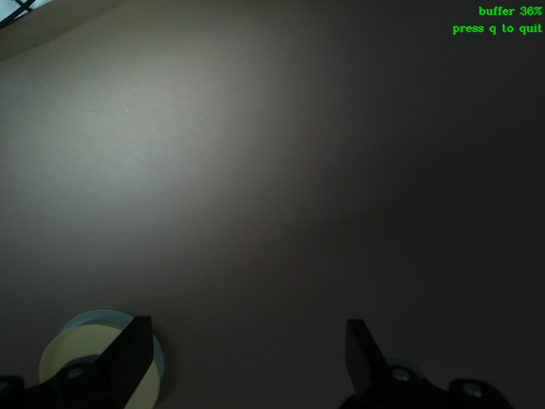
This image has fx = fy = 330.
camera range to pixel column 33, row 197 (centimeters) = 50.5
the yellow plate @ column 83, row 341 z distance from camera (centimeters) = 51.1
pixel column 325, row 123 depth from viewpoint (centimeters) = 47.1
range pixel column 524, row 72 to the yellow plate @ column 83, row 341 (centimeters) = 76.1
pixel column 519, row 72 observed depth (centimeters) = 45.3
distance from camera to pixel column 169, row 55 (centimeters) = 46.6
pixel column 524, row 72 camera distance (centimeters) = 45.3
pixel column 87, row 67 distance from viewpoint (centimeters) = 47.3
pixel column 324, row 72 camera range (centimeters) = 46.1
